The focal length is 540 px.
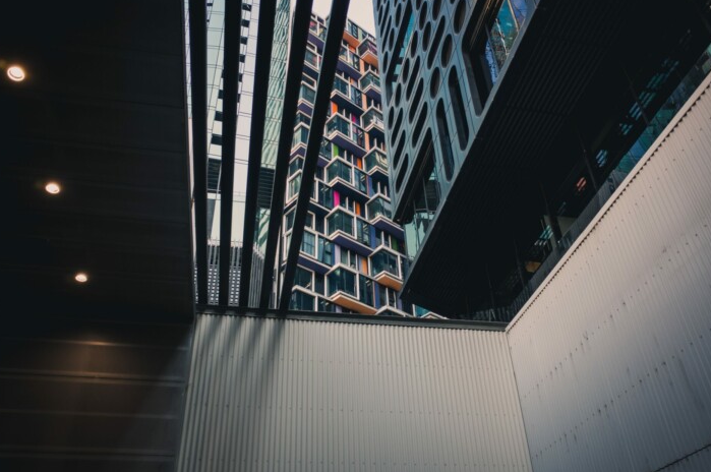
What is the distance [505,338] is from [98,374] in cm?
885

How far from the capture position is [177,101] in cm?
681

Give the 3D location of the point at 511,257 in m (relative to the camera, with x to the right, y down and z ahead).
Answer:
(4.73, 0.66, 16.42)

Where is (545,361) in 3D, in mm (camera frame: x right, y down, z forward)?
(3843, 2536, 10944)

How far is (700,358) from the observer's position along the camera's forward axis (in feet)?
23.2

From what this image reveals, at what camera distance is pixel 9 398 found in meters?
9.84

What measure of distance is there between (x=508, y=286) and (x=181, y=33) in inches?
516

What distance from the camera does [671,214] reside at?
25.4ft

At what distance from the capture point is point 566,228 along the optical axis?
1343cm

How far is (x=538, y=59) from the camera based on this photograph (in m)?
12.0

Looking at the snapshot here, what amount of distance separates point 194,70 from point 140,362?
6614 millimetres

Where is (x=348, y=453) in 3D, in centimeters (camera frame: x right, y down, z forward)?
(-14, 424, 1062)

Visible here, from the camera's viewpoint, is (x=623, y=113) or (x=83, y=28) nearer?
(x=83, y=28)

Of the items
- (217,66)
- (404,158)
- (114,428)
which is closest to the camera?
(217,66)

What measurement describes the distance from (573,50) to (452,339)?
23.1ft

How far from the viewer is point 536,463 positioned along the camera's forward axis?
1087cm

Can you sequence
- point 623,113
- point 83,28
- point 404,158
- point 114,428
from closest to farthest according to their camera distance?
point 83,28 < point 114,428 < point 623,113 < point 404,158

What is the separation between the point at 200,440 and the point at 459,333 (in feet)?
20.0

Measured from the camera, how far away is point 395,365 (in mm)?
11898

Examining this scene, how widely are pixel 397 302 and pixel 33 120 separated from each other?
40.2 meters

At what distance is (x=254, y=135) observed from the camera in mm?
7688

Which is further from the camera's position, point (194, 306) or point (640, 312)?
point (194, 306)

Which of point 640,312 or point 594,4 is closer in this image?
point 640,312
